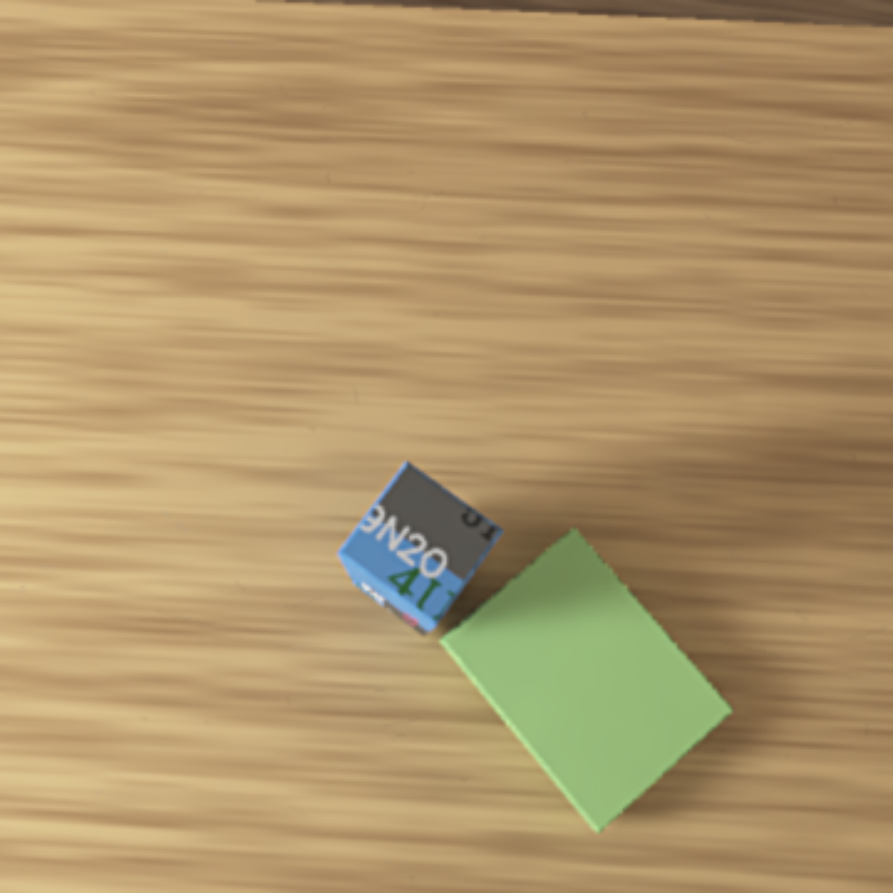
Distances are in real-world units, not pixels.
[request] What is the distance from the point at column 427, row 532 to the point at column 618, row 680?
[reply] ~109mm
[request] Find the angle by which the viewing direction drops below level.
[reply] ~77°
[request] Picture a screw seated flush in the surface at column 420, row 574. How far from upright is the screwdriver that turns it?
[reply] ~0°
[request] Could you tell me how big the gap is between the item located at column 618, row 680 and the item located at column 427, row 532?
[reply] ~5mm
